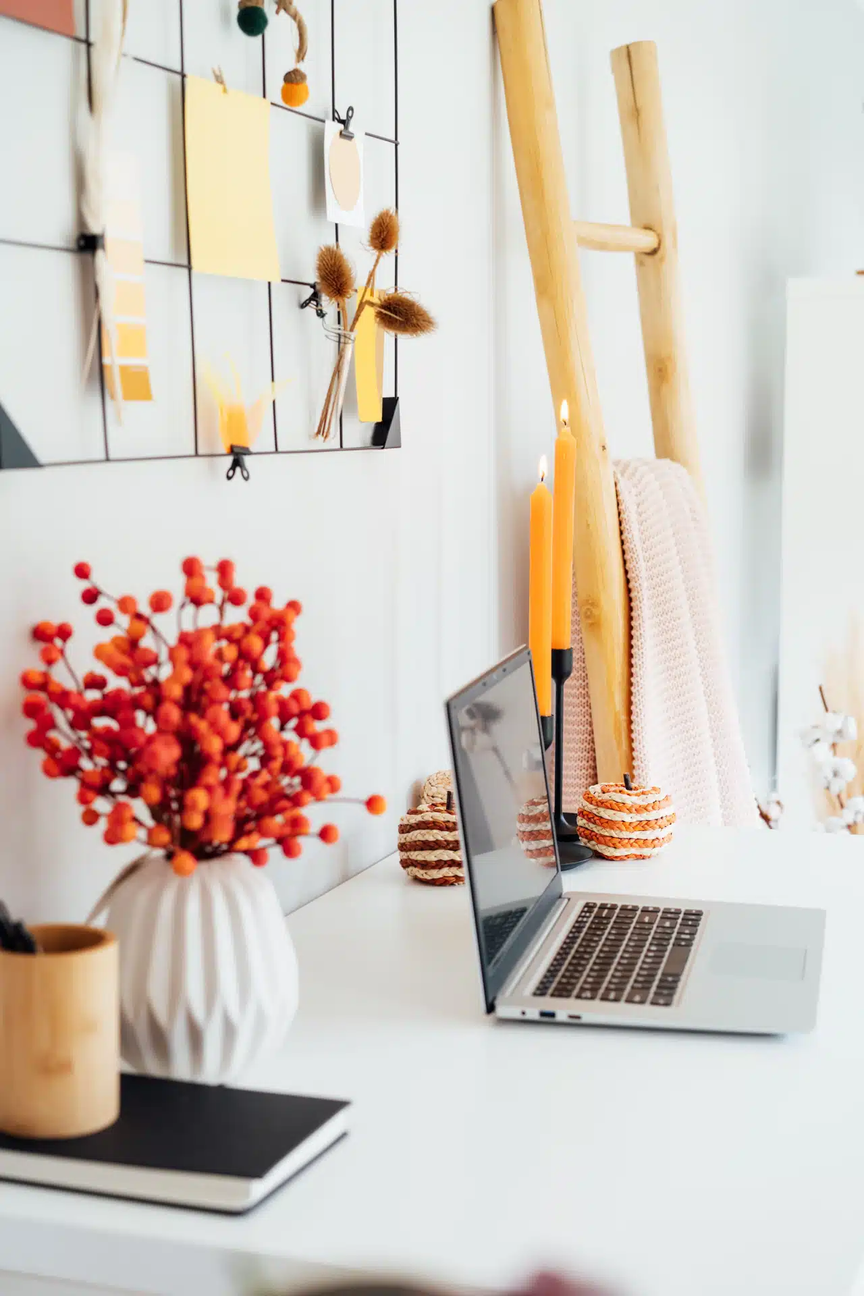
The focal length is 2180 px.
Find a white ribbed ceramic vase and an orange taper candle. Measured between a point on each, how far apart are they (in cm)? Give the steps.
White ribbed ceramic vase: at (202, 967), depth: about 139.4 cm
Orange taper candle: at (542, 590), depth: about 190.7 cm
Offset across the image: about 35.1 cm
Depth offset = 190.7 - 139.4 = 51.3 cm
Distance = sqrt(offset across the image^2 + depth offset^2) = sqrt(35.1^2 + 51.3^2) = 62.2 cm
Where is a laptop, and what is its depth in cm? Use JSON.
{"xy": [597, 925], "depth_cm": 171.9}
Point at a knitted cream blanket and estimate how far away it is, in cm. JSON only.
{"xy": [667, 659], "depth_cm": 231.2}
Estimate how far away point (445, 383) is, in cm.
209.0
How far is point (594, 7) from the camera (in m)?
2.424
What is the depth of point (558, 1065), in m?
1.484
